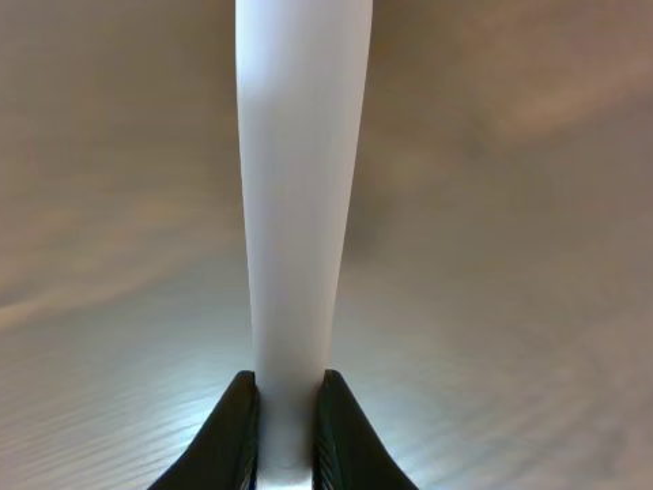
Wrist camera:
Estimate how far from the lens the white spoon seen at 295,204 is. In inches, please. 3.3 in
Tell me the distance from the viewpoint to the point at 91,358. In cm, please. 22.6 cm
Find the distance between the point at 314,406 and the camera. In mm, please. 82 mm
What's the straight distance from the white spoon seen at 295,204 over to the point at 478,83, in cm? 17.8 cm
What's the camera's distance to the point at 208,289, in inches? 8.9 in
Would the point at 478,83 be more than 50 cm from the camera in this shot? no
